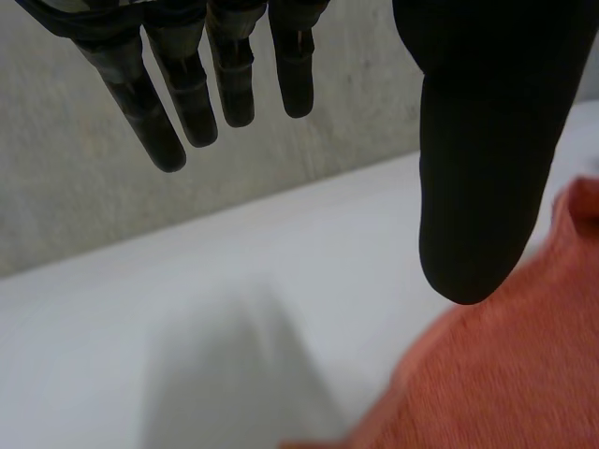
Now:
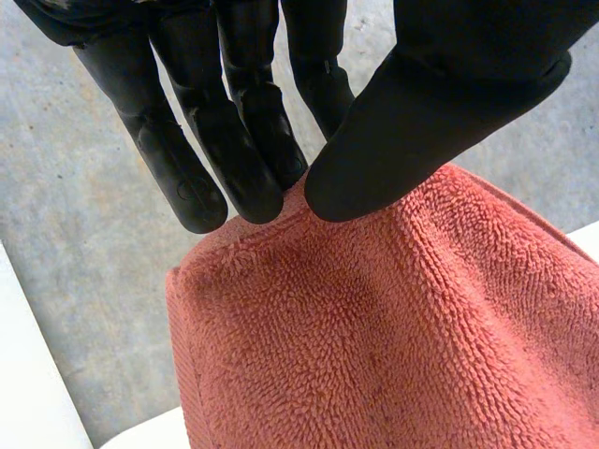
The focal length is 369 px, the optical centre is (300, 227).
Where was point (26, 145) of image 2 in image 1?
out of view
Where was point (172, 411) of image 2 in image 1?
[51, 265]
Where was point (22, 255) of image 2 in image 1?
out of view
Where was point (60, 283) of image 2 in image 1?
out of view
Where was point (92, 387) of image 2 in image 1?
out of view
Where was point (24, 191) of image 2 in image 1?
out of view
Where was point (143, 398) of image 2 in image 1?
[9, 247]
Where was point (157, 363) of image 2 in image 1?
[28, 202]
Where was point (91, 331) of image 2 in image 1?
out of view
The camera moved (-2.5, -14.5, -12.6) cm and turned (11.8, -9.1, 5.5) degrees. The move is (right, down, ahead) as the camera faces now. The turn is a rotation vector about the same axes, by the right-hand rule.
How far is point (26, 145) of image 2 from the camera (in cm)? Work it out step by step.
Same point in image 1: out of view, so can't triangulate
Depth ≈ 62.5 cm
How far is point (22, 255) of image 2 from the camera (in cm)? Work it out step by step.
Same point in image 1: out of view, so can't triangulate
Depth ≈ 63.0 cm
